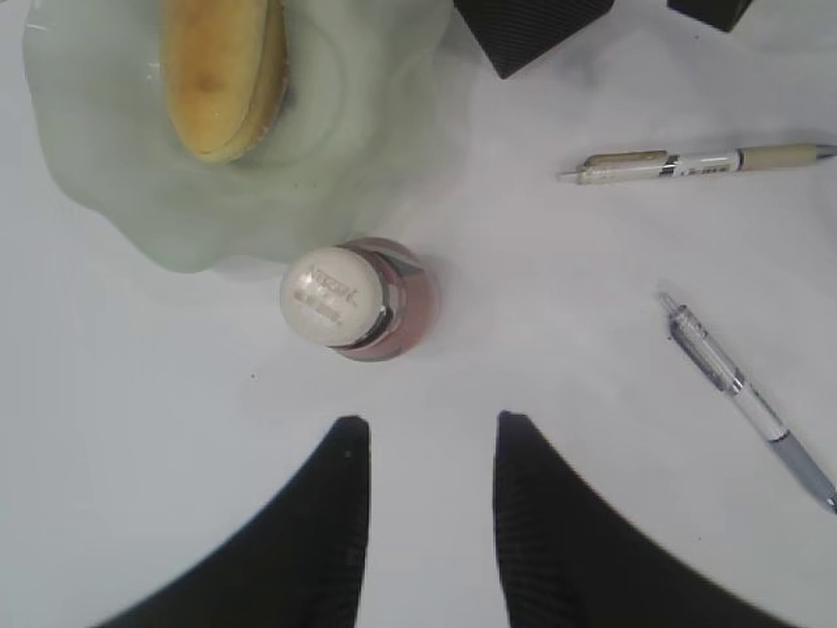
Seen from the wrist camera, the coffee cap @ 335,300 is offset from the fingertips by 2.9 cm left.
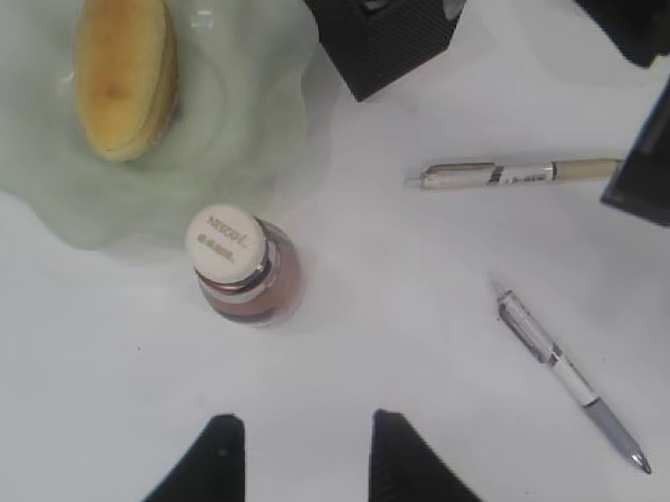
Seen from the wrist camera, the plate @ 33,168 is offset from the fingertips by 16.7 cm left.
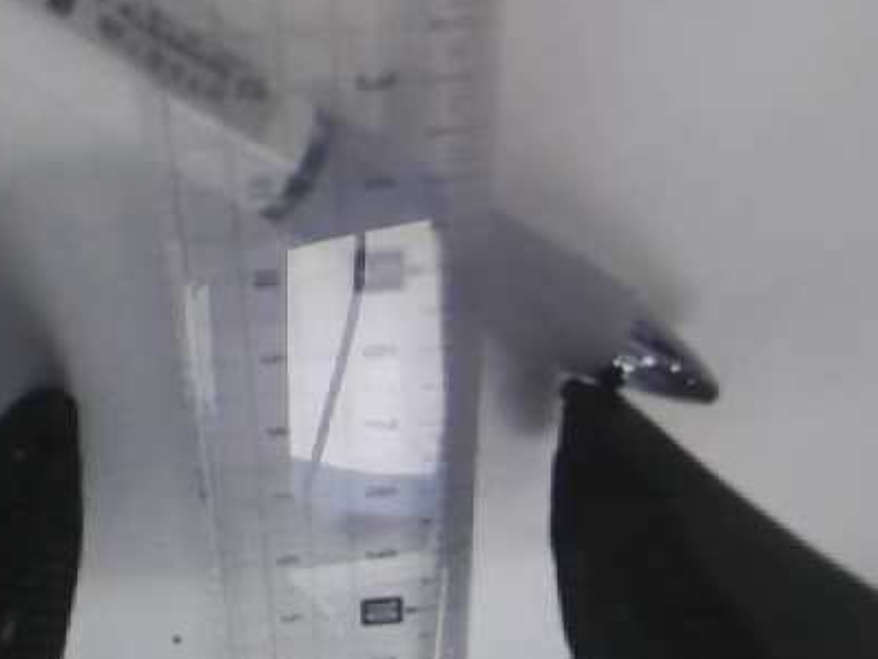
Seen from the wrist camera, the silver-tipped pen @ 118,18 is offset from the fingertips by 1.7 cm left.
